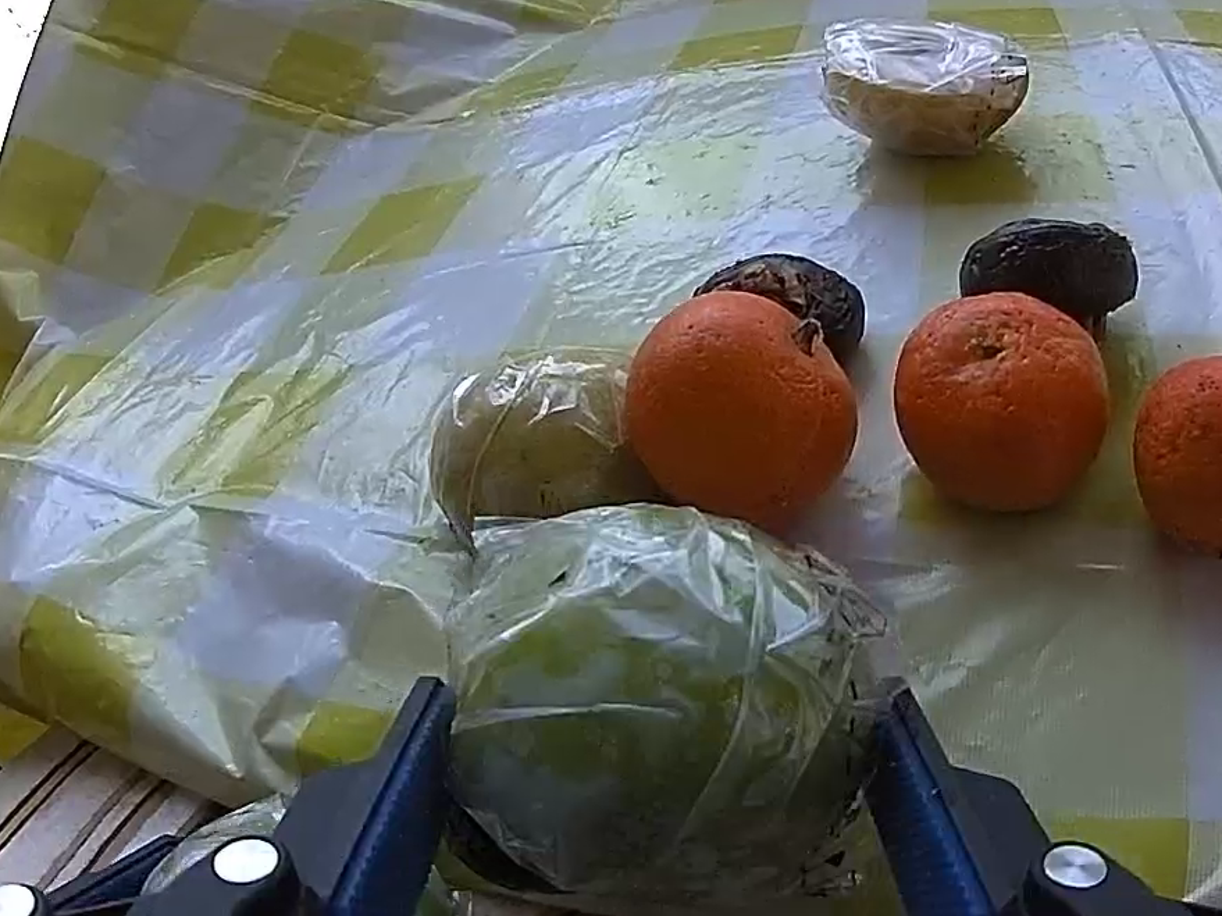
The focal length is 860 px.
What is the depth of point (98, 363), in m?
0.300
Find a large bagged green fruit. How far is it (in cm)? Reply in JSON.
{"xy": [656, 670], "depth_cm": 9.8}
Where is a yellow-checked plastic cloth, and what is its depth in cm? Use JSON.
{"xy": [526, 168], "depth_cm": 32.0}
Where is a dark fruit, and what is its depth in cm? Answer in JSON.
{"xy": [1082, 268], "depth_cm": 15.6}
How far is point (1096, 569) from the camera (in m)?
0.143
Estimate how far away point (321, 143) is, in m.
0.389
